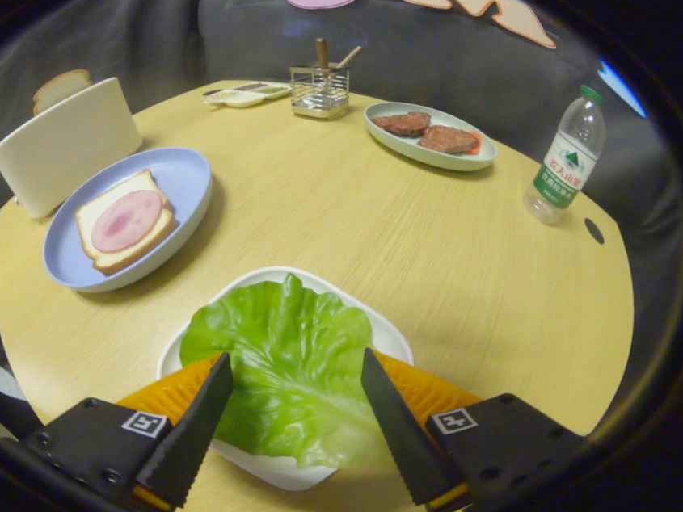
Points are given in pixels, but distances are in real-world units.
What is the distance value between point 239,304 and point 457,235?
0.207m

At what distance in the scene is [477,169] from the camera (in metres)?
0.319

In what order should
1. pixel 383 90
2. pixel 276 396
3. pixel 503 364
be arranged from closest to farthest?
pixel 276 396, pixel 503 364, pixel 383 90

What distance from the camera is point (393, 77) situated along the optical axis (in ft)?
1.628

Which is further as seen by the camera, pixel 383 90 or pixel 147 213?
pixel 383 90

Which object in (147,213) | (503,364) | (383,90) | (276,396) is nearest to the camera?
(276,396)

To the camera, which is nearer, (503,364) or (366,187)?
(503,364)

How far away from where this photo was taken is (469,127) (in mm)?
360

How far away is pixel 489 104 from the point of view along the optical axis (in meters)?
0.425

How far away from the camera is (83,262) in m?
0.167

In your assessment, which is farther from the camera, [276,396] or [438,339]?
[438,339]

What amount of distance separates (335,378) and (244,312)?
2.86 inches

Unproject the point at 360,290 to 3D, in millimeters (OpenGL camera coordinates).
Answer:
(15, -30, -202)

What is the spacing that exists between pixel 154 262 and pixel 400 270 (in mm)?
199

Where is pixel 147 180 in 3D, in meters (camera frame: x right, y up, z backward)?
(-0.210, 0.098, -0.224)

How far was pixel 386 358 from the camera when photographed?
13.3 centimetres

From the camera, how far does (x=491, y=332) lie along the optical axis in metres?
0.184

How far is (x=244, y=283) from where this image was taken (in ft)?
0.604

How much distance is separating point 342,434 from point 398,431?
0.164ft

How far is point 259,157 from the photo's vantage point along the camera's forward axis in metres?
0.305

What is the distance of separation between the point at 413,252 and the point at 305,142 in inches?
9.21

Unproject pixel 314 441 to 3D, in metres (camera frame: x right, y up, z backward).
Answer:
(-0.010, -0.114, -0.108)

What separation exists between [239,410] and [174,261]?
0.505 feet
